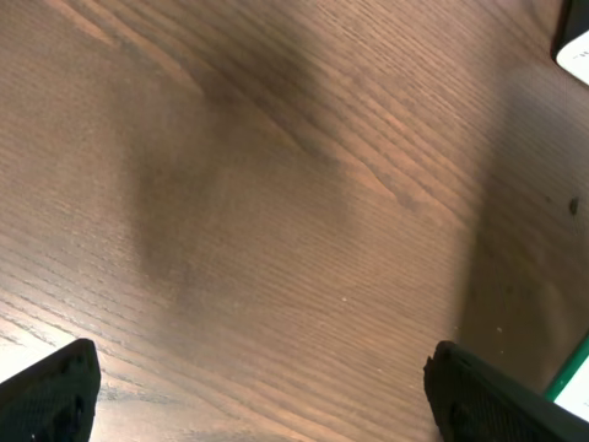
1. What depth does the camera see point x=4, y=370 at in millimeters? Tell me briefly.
It's roughly 202 mm from the lens.
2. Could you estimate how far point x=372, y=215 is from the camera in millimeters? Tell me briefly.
Its depth is about 299 mm.
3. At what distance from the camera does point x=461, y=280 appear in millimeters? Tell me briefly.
I'd estimate 326 mm.
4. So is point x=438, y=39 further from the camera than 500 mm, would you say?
No
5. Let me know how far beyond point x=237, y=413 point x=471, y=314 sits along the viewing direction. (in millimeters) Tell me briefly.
78 mm more distance.
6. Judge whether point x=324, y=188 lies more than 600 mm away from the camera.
No
